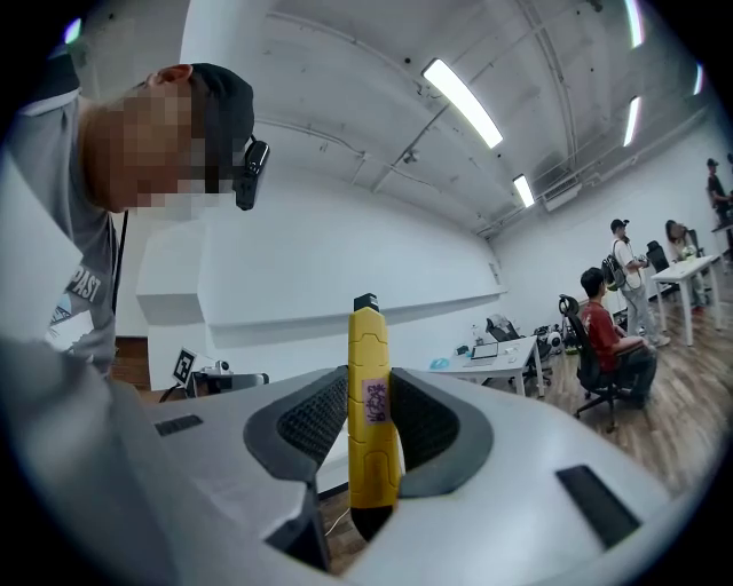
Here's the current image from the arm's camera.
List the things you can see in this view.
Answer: There is a yellow tool with a label, dark gripper jaws, white tables, a laptop, office chairs, ceiling lights and several people.
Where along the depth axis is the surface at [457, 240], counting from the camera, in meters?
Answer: 2.9 meters
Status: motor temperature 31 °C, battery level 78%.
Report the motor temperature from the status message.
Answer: The motor temperature is 31 °C.
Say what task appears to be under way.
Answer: The gripper seems to be holding up a yellow handheld tool, perhaps to pick it up or move it.
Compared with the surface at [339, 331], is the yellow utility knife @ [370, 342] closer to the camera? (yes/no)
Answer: Yes
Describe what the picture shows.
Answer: A gripper holds a yellow tool upright in a white-walled office, with a person in a dark cap leaning in on the left and other people and white tables in the background on the right.
